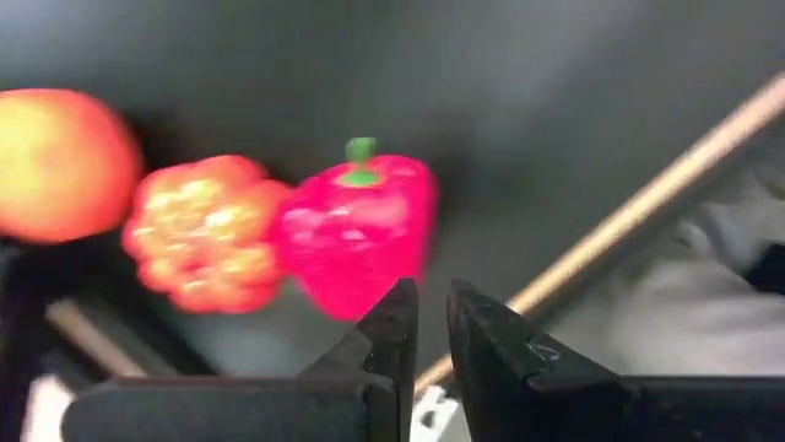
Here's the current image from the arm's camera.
Q: Please report the left/right offset of the red pepper at (357, 230) from the gripper.
(1) 2.6 cm to the right
(2) 2.6 cm to the left
A: 2
Q: Is the gripper going to be short of the red pepper at (357, 230) even after moving 10 cm in the direction it points?
(1) No
(2) Yes
A: 1
